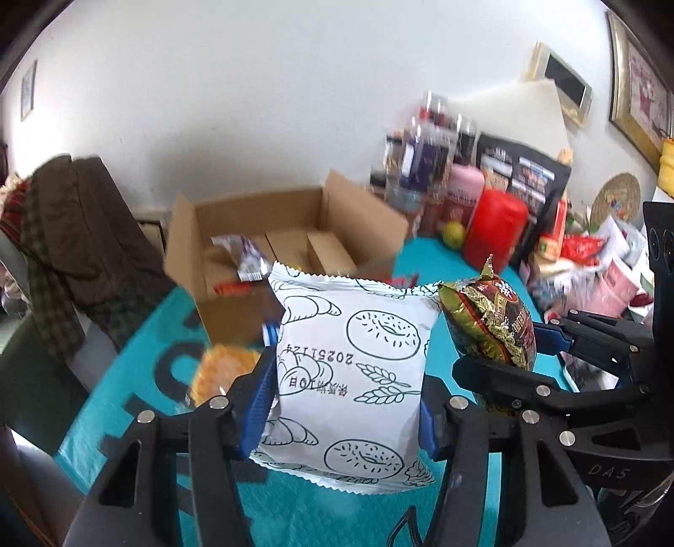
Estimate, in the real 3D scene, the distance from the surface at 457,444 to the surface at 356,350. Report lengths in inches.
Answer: 1.9 in
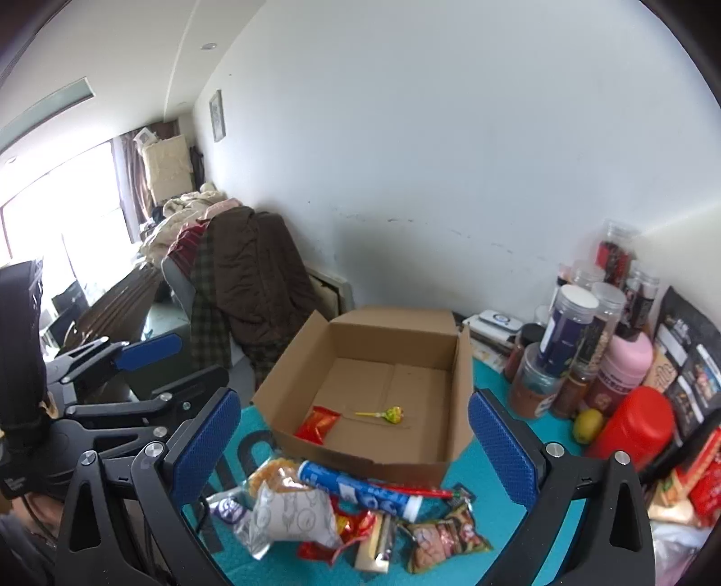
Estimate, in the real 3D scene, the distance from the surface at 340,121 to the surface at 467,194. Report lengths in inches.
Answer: 18.3 in
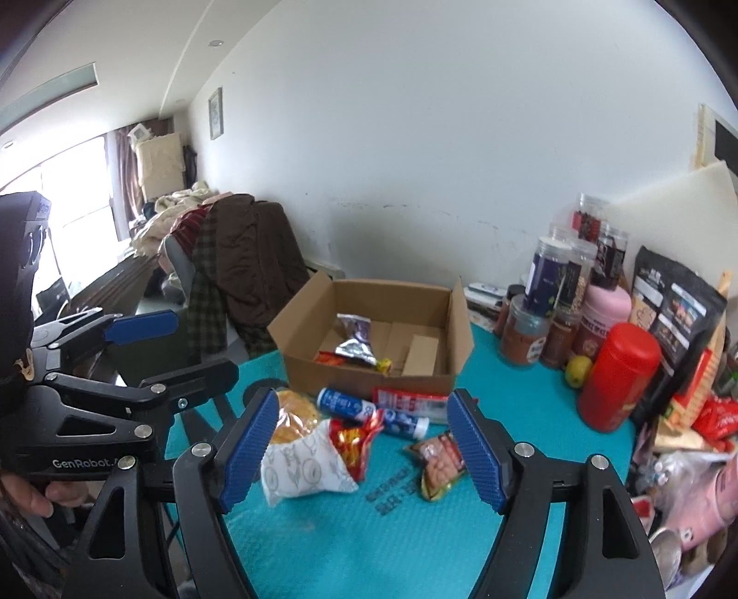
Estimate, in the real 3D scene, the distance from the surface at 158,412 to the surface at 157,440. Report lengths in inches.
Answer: 0.7 in
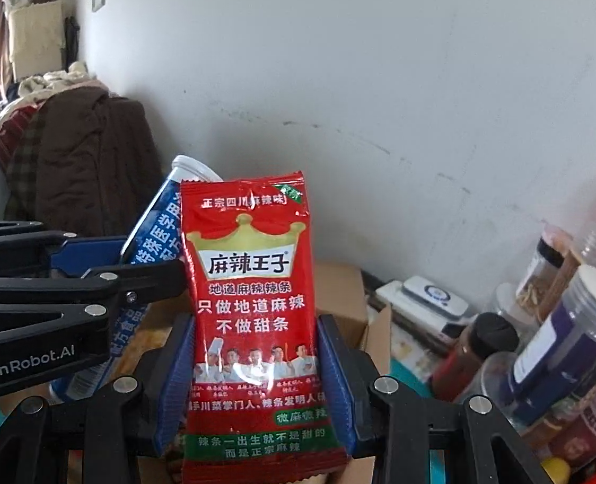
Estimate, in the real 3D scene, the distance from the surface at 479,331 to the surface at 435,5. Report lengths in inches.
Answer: 15.2 in
